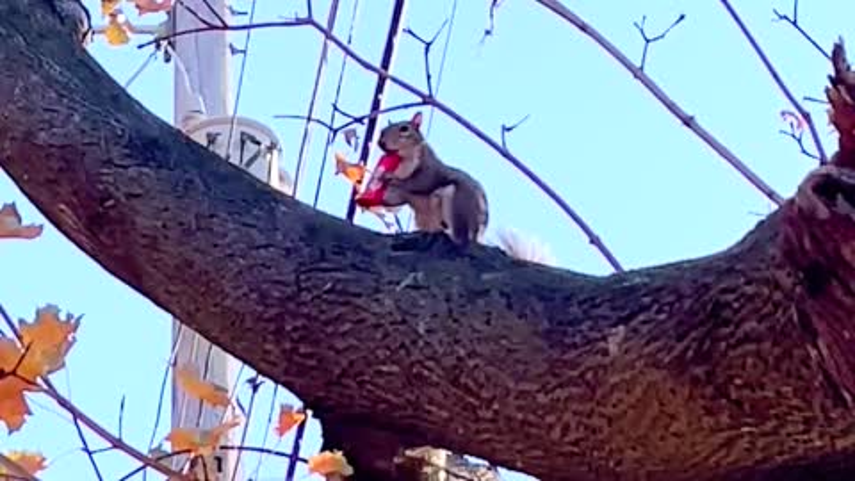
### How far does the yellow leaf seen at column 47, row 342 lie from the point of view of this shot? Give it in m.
3.145 metres

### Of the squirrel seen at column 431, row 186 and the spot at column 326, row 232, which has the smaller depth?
the spot at column 326, row 232

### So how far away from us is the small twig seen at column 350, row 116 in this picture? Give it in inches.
161.5 inches

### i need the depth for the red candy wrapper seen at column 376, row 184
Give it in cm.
400.4 centimetres

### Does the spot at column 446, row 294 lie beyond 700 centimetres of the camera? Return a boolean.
false

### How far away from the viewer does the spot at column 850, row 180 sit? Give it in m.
2.690 metres

